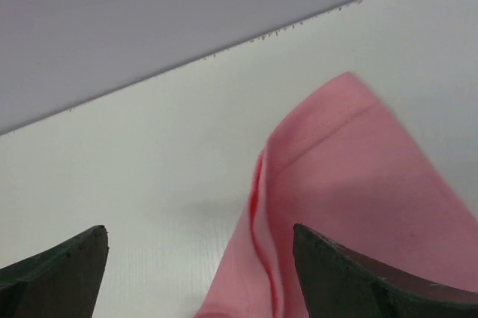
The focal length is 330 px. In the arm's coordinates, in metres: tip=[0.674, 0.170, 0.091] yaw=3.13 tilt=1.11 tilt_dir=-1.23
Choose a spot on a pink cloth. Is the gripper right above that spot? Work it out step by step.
Pink cloth: pixel (347, 181)
Where the gripper would land: (248, 235)
Offset right in the picture ~ 0.057 m
Offset up in the picture ~ 0.027 m
Picture right, in the arm's axes = (cos(yaw), sin(yaw)) = (cos(3.13), sin(3.13)) = (-1.000, 0.012)
Picture up, in the arm's axes = (-sin(yaw), cos(yaw)) = (-0.012, -1.000)
Move = offset right * picture right + offset up * picture up = 0.057 * (-1.000, 0.012) + 0.027 * (-0.012, -1.000) = (-0.057, -0.026) m
Goal = tip + move = (0.674, 0.170) + (-0.057, -0.026) = (0.617, 0.144) m
Distance to move = sqrt((-0.057)**2 + (-0.026)**2) = 0.063 m
Lined up (within 0.02 m)? 0.063 >= 0.02, so no
